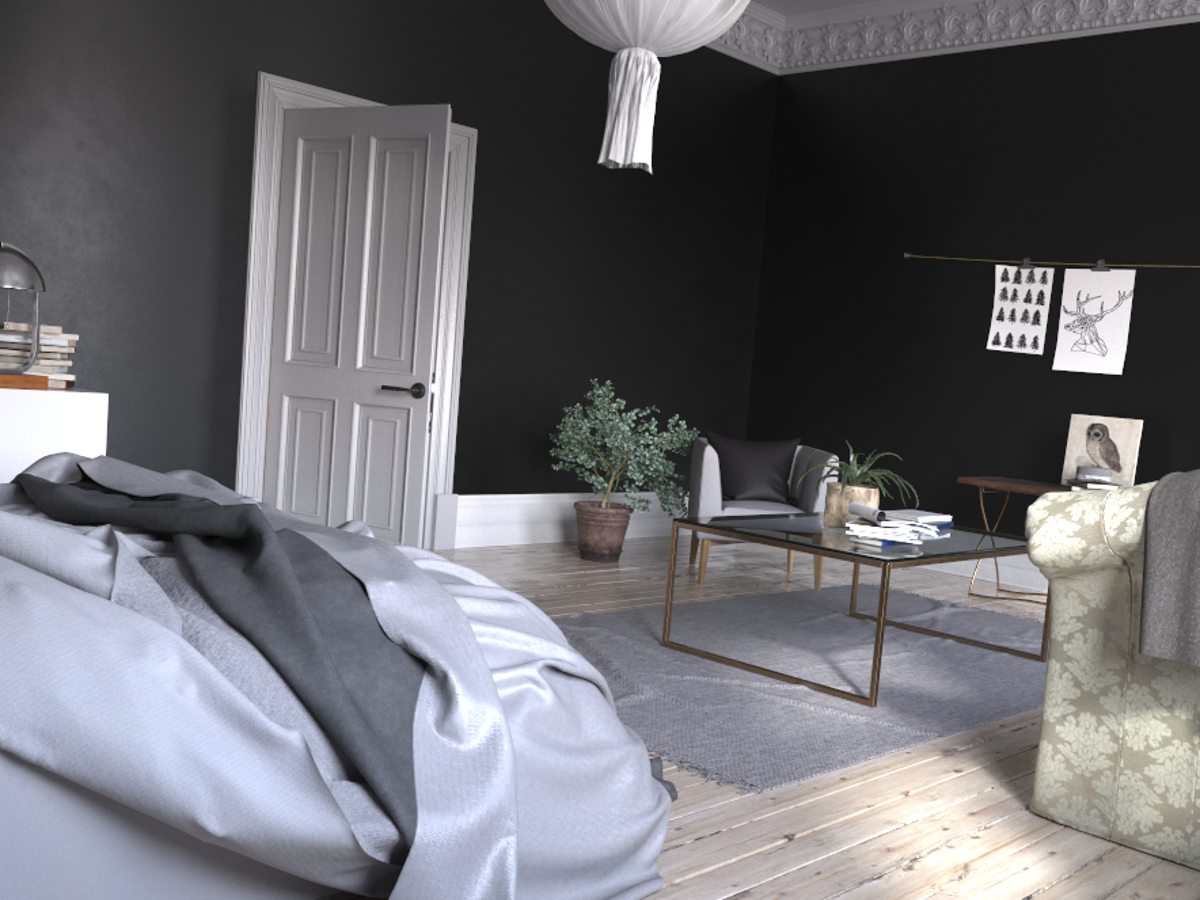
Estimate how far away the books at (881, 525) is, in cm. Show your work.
Opposite edges: (845, 524), (910, 528)
Physical span ≈ 26.9 cm
Span in pixels = √((910 - 845)² + (528 - 524)²) = 65 px
Focal length ≈ 1200 px
Distance = focal length · physical span / span in pixels = 1200 · 26.9 / 65 = 496.6 cm
